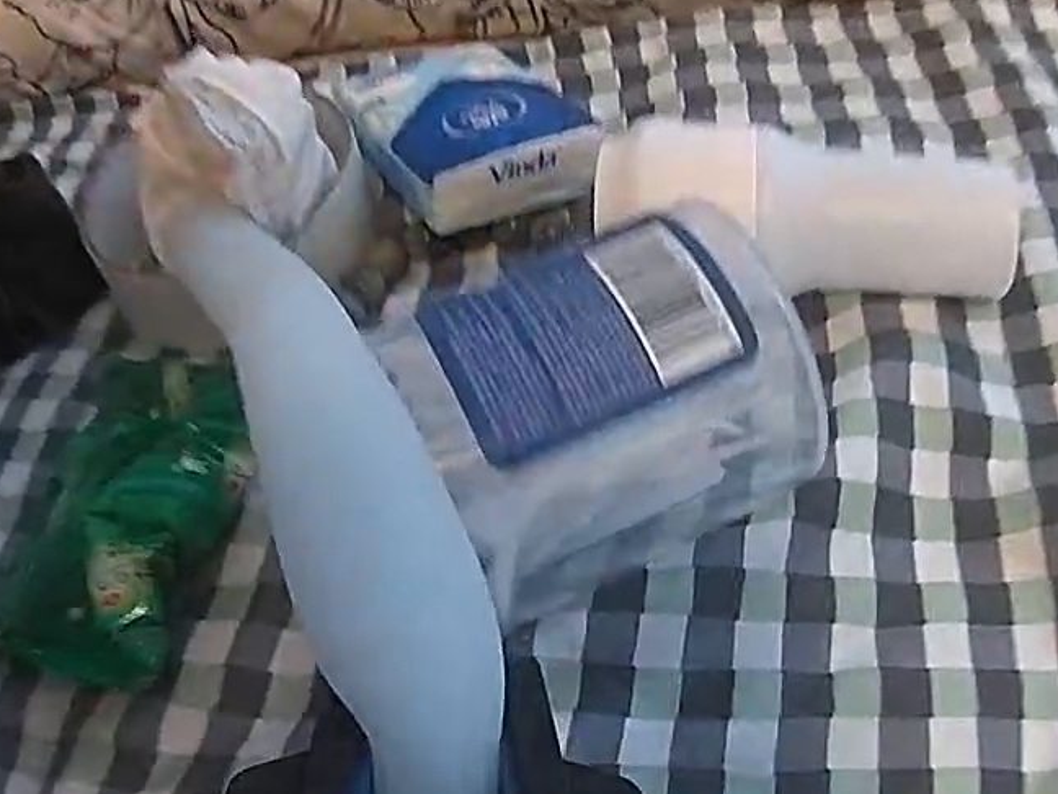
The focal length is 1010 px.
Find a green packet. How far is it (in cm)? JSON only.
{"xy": [147, 481], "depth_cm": 20.7}
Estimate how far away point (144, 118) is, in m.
0.256
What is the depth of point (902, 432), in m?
0.197
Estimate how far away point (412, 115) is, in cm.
27.0
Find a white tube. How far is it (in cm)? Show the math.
Pixel: (382, 569)
Opposite edges: (292, 600), (470, 544)
Apparent span = sqrt((470 - 292)^2 + (600 - 544)^2) = 187 px
Real span: about 2.2 cm
Depth = focal length * real span / apparent span = 1010 * 2.2 / 187 = 11.9 cm
